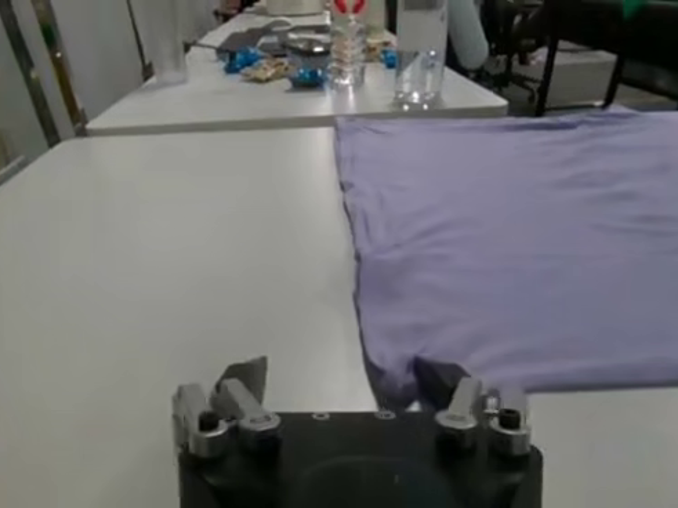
[INFO] depth gap the spot at <529, 274> vs the spot at <334, 387>: 0.073 meters
[INFO] depth at the spot at <231, 36>: 1.247 meters
[INFO] range to the spot at <430, 300>: 0.274 meters
[INFO] est. distance the spot at <628, 471> to the spot at <529, 274>: 0.133 meters
[INFO] distance the spot at <231, 36> to the spot at <430, 300>: 1.209 meters
[INFO] direct distance the spot at <369, 28>–the spot at <601, 250>: 1.052 meters
[INFO] more remote of the spot at <628, 471> and the spot at <369, 28>: the spot at <369, 28>
